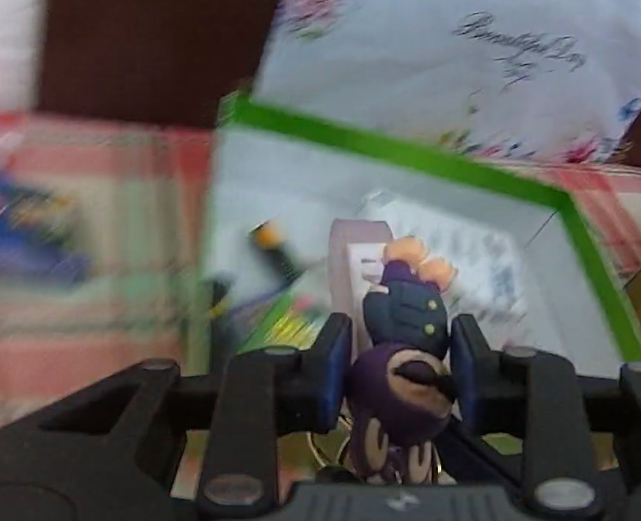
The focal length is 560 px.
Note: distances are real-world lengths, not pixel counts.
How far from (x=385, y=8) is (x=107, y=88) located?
216mm

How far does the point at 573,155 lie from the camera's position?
2.008 ft

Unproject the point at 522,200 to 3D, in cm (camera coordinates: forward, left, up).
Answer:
(41.8, -15.8, 4.6)

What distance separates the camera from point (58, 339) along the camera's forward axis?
266 millimetres

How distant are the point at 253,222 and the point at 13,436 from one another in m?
0.296

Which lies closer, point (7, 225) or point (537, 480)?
point (537, 480)

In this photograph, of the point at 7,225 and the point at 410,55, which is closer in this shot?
the point at 7,225

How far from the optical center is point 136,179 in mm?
362

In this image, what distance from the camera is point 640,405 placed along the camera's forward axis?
0.251 ft

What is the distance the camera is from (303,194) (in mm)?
371

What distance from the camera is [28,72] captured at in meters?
0.360

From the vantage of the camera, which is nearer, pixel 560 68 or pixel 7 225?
pixel 7 225

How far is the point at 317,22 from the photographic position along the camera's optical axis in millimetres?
383

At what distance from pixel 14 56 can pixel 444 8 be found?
336 millimetres

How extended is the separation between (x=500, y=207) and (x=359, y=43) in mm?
168

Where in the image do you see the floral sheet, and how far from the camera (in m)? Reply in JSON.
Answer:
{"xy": [474, 14], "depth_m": 0.417}

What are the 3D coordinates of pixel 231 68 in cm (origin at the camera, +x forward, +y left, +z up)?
(39.5, 6.9, 13.9)

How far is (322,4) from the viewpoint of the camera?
37.1cm
